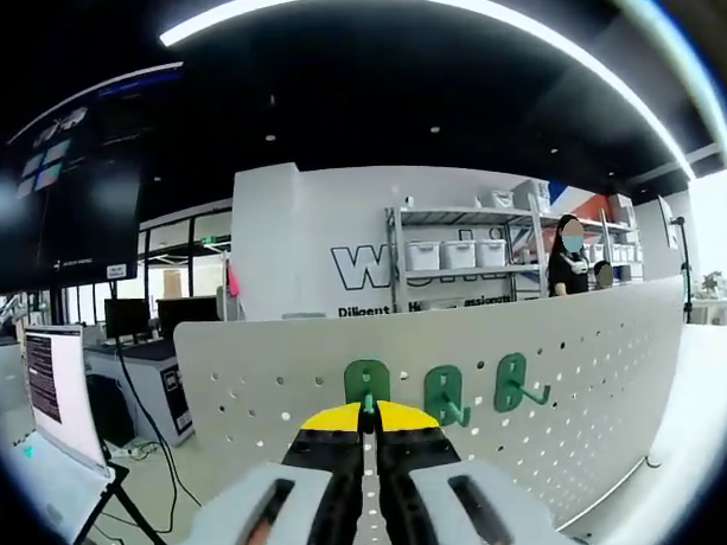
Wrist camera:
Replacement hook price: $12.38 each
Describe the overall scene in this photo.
A gripper with yellow-tipped jaws reaches toward a green hook on a pale perforated board in an office-like room. Behind the board are metal shelves holding white bins, a white wall with lettering, and a person in dark clothing. Screens and cables are on the left, under a black ceiling with curved strip lights.
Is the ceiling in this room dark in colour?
Yes, the ceiling is black.
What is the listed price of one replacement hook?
The listed price is $12.38 each.
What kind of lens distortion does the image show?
Strong wide-angle, fisheye-like curvature
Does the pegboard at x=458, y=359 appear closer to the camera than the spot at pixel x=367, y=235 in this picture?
yes
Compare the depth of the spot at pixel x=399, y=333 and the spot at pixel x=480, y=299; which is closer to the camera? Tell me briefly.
The spot at pixel x=399, y=333 is nearer the lens.
